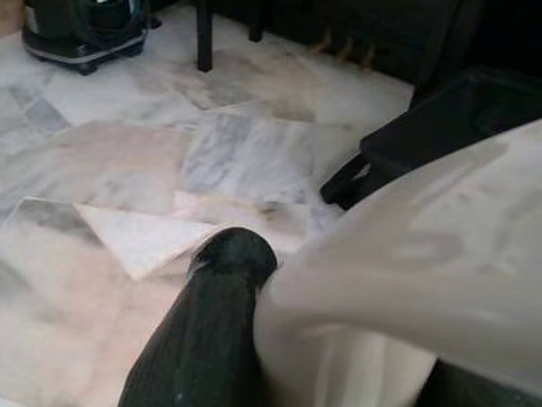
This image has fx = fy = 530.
### Looking at this photo, what's the depth of the spot at (x=452, y=236)? Write numbers in words.
Eight centimetres

### In this picture, how far from the camera is the spot at (x=506, y=262)? Write numbers in words.
Seven centimetres

### Camera-wise, the spot at (x=129, y=274) or the spot at (x=229, y=180), which is closer?
The spot at (x=129, y=274)

### What's farther from the viewpoint: the spot at (x=387, y=265) or the spot at (x=205, y=222)?
The spot at (x=205, y=222)

### please estimate depth for the spot at (x=166, y=257)
Write numbers in words.
One hundred three centimetres

### Work out how far the spot at (x=387, y=265) is from the spot at (x=229, y=180). Write numbers in words.
One hundred fifteen centimetres

### I want to know how far the spot at (x=205, y=222) is from the spot at (x=506, y=262). Write numbers in words.
One hundred five centimetres

